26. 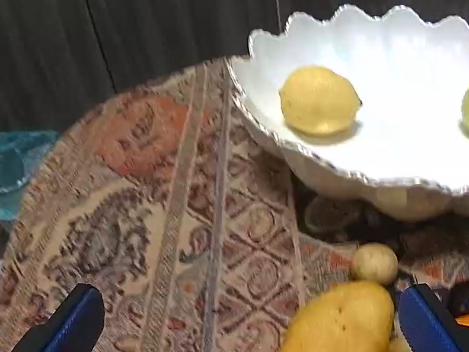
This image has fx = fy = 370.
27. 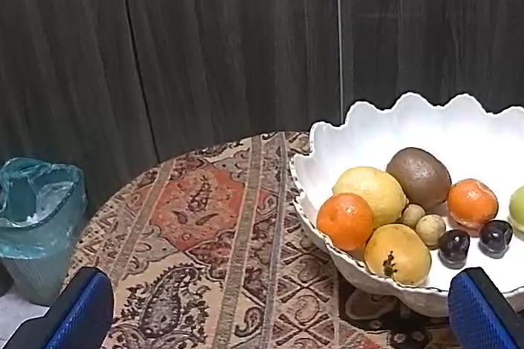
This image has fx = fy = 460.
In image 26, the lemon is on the right.
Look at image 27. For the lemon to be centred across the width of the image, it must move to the left.
